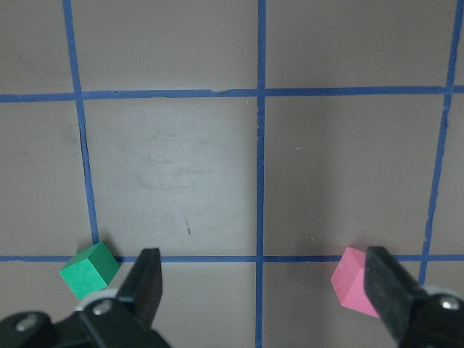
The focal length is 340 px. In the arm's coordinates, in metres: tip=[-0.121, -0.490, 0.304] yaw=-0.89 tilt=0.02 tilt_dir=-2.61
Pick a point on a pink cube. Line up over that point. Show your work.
Pink cube: at (346, 279)
Where the gripper would land: (252, 150)
Gap right in the picture: about 0.124 m
Gap up in the picture: about -0.169 m
Picture right, in the arm's axes = (cos(yaw), sin(yaw)) = (cos(-0.89), sin(-0.89)) = (0.629, -0.777)
Picture up, in the arm's axes = (-sin(yaw), cos(yaw)) = (0.777, 0.629)
Move = gap right * picture right + gap up * picture up = 0.124 * (0.629, -0.777) + (-0.169) * (0.777, 0.629) = (-0.053, -0.203) m
New position = tip + move = (-0.121, -0.490) + (-0.053, -0.203) = (-0.174, -0.693) m
Distance to move = sqrt((-0.053)^2 + (-0.203)^2) = 0.210 m
Lined up before the move (within 0.02 m)? 0.210 >= 0.02, so no
